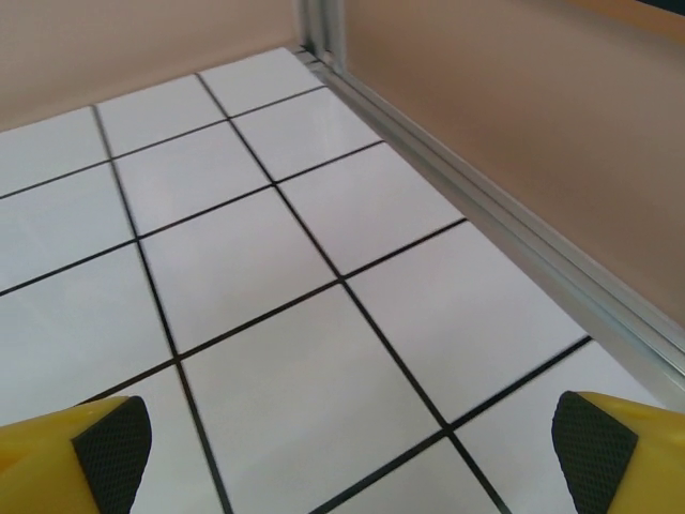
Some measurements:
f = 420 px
So how far is the point at (57, 348) from the point at (76, 287), in centimeters? Roughly is fine. Write numbers in words.
=> Four centimetres
What is the distance between the camera and the point at (462, 56), in centimeters? Roughly is fine. Write numbers in words.
=> Thirty-two centimetres
Give me the direct distance from the point at (476, 64) to the point at (490, 356). (Unit: centimeters) Roughly is fine. Write numbers in words.
=> Twenty-one centimetres
At what distance from the camera does the point at (44, 419) appear, in centimeters? Roughly is fine. Write numbers in words.
=> Eight centimetres
Identify the one closer to the camera: the point at (490, 356) or the point at (76, 287).
=> The point at (490, 356)
What's the depth of the point at (57, 348) in this frame, in centimeters? Roughly is fine. Write numbers in words.
=> Twenty-three centimetres
